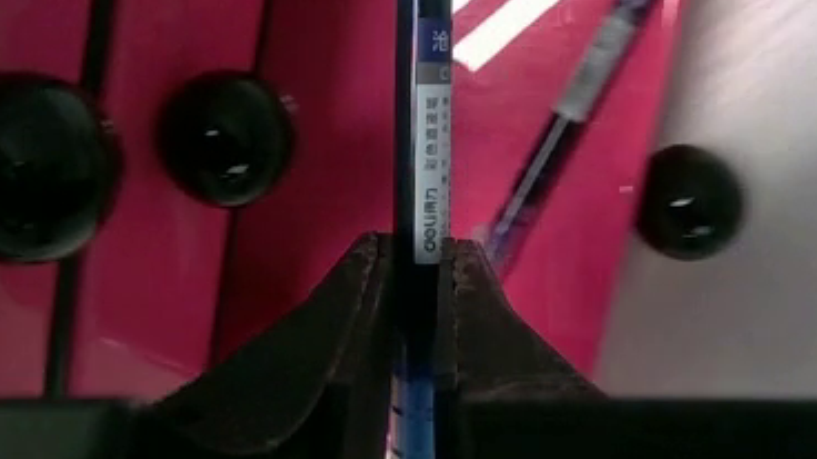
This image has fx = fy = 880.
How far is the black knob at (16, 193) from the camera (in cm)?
13.2
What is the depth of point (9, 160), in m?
0.13
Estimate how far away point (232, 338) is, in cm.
26.4
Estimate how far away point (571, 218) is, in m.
0.25
